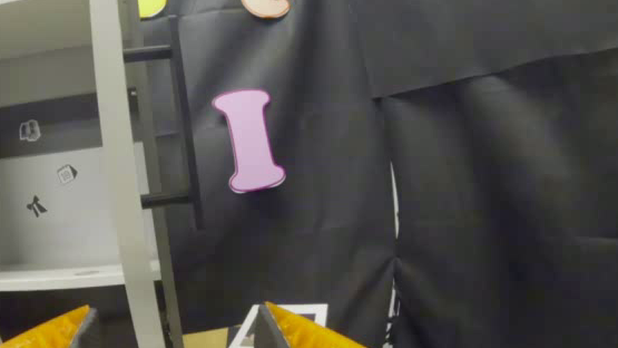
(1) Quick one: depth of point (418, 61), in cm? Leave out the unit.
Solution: 93.6
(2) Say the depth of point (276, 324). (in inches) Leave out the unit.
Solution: 5.1
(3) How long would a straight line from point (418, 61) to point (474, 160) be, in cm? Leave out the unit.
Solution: 32.8
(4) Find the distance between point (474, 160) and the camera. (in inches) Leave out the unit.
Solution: 33.8
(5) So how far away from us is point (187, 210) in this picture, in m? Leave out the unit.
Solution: 0.877
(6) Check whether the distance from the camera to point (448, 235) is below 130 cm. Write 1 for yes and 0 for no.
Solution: 1
